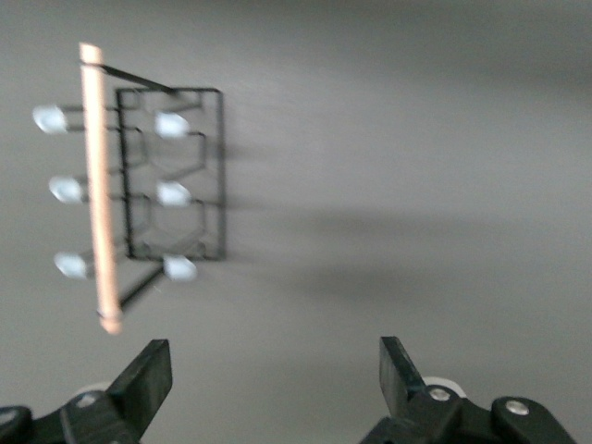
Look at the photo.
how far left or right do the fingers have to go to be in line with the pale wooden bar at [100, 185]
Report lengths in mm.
left 152 millimeters
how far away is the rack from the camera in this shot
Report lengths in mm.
476 millimeters
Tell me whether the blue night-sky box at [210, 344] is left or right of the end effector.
The camera can't see the blue night-sky box from here.
